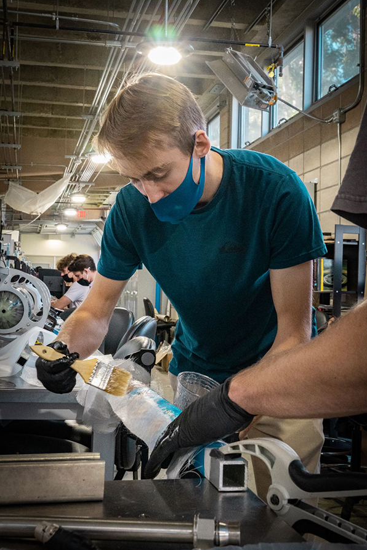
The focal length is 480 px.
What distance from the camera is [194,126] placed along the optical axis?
4.00ft

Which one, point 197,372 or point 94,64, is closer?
point 197,372

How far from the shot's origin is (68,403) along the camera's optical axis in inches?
64.7

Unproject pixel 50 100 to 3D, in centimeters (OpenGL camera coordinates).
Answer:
(-194, 255, -701)

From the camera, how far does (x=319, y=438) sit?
1.31 metres

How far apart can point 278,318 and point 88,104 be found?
21.8 ft

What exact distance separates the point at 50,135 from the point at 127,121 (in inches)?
320

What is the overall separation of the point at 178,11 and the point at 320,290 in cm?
315

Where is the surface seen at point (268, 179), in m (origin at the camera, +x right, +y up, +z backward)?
(0.23, 0.25, -1.27)

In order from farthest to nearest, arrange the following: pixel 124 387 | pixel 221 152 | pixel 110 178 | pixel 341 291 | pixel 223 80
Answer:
pixel 110 178, pixel 223 80, pixel 341 291, pixel 221 152, pixel 124 387

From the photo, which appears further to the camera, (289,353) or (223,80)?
(223,80)

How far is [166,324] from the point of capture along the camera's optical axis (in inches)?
251

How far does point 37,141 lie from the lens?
857cm

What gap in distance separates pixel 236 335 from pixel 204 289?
0.16 m

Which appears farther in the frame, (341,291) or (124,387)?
(341,291)

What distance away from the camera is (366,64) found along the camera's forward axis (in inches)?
150

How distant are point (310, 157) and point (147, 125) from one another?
3.87 metres

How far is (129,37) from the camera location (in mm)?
4340

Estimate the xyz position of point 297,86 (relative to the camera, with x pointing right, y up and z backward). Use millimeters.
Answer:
(1224, 2023, -5151)

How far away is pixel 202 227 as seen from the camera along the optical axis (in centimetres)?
133

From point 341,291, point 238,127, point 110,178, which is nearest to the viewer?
point 341,291

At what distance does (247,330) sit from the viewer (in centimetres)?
136

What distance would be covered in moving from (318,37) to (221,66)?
4.17 feet
